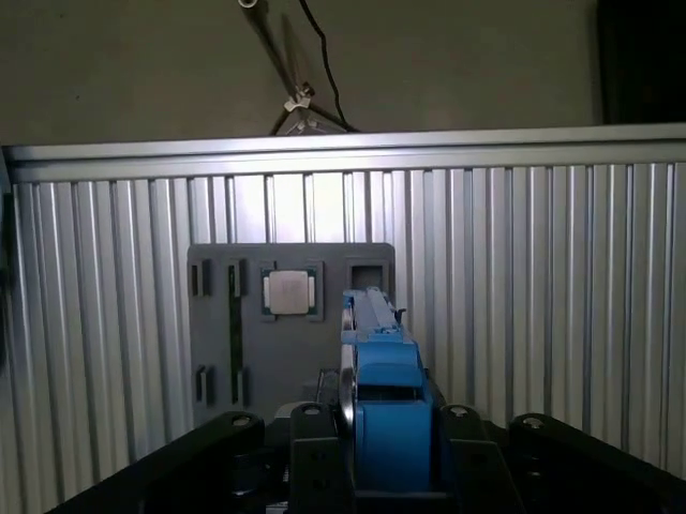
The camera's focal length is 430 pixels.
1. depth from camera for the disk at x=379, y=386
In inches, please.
5.0 in
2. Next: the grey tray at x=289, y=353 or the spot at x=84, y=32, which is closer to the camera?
The grey tray at x=289, y=353
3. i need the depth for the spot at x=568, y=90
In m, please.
1.185 m
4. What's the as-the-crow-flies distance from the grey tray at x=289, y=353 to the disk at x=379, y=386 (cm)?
31.1 cm
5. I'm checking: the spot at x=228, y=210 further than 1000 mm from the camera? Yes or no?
No
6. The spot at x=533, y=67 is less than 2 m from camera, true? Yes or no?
Yes
